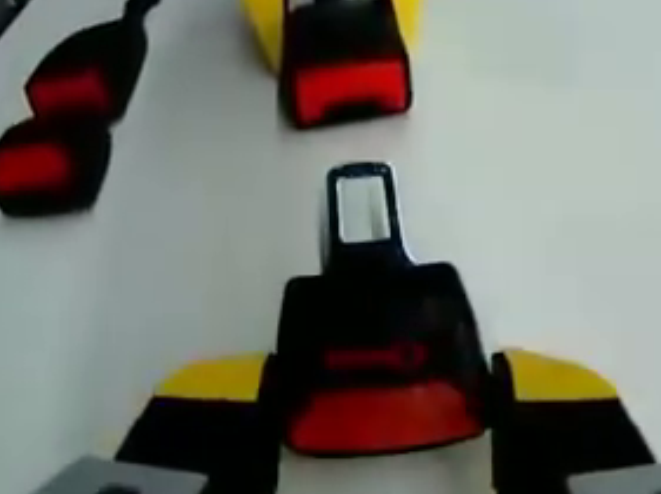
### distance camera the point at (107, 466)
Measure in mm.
67 mm

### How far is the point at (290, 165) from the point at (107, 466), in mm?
142 mm

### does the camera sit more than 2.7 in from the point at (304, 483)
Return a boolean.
true

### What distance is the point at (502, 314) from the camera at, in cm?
14.3 cm

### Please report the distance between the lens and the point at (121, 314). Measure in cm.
16.0 cm

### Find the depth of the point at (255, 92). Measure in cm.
22.1 cm

